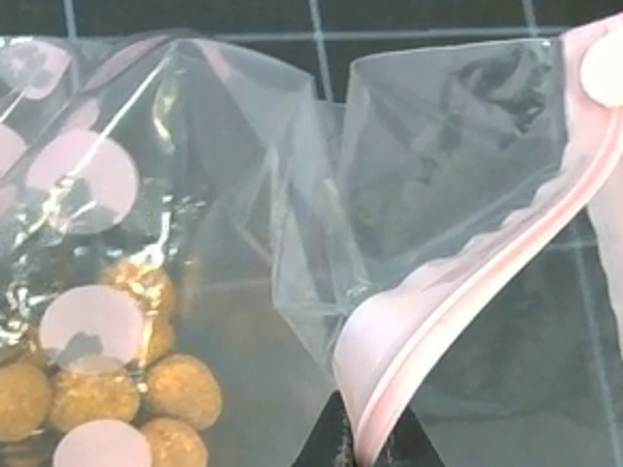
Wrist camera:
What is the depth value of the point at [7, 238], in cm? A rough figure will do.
33
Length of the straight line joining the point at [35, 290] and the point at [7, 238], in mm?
22
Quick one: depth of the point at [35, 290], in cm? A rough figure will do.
32
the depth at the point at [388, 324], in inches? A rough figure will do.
5
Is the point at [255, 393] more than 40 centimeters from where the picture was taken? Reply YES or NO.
NO
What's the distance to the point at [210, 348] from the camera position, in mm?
326
